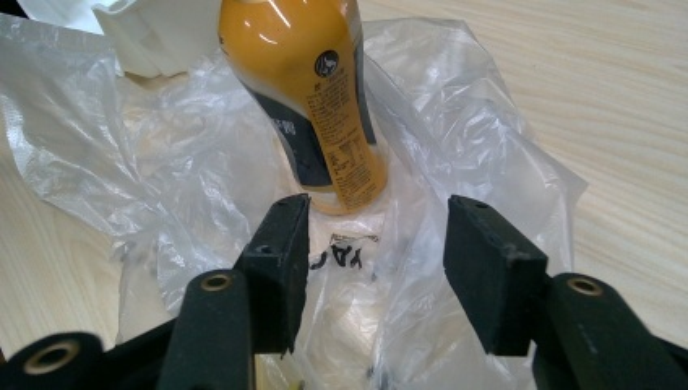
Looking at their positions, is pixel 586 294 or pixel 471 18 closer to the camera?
pixel 586 294

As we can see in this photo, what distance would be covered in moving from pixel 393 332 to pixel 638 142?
19.1cm

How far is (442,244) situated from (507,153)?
0.054 metres

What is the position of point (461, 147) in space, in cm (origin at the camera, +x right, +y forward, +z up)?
(5.9, 17.5, 2.4)

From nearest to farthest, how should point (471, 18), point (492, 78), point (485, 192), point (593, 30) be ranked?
point (485, 192)
point (492, 78)
point (593, 30)
point (471, 18)

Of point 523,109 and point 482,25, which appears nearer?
point 523,109

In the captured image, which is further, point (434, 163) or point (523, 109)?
point (523, 109)

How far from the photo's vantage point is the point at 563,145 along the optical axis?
224 mm

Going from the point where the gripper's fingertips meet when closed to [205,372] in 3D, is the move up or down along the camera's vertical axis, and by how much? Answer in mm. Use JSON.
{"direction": "down", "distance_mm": 17}

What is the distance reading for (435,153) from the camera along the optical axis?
0.589 feet

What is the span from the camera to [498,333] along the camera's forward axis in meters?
0.072

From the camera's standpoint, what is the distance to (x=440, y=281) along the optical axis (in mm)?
170

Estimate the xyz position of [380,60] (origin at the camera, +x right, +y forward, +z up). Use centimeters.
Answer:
(2.5, 24.3, 9.2)

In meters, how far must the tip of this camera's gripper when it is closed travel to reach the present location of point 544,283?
0.054

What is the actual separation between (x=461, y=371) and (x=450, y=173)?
9.1cm

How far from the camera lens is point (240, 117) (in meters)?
0.245

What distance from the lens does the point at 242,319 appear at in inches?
2.20

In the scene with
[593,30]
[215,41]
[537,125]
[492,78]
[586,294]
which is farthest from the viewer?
[215,41]

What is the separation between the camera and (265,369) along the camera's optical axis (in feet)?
0.499

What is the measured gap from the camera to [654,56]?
0.806 feet

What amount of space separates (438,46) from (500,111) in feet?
0.243

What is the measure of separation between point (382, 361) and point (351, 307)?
3.4 centimetres

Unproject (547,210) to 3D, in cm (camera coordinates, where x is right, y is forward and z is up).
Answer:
(7.9, 13.6, -0.6)

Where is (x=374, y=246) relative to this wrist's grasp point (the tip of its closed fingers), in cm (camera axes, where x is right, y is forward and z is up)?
(0.8, 8.3, -2.2)

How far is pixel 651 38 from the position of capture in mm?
255

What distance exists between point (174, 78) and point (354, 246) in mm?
271

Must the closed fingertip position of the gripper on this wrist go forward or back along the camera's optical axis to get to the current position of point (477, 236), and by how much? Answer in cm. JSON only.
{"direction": "back", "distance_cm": 3.3}
